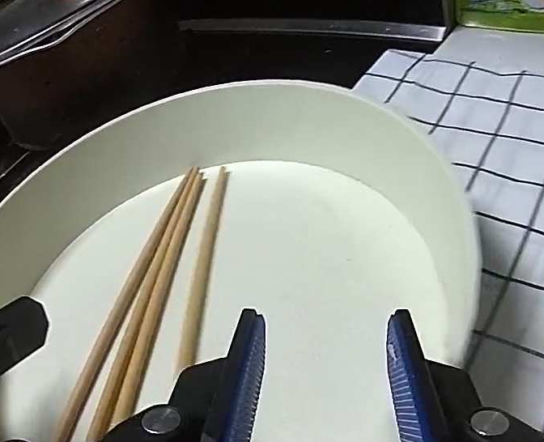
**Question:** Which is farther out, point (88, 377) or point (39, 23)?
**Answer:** point (39, 23)

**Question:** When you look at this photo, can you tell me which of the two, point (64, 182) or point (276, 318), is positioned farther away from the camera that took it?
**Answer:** point (64, 182)

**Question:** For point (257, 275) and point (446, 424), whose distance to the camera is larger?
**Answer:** point (257, 275)

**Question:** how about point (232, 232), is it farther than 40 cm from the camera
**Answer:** no

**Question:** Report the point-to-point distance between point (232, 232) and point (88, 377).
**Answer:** 11.9 cm

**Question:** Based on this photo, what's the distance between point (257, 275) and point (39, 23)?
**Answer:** 23.6 cm

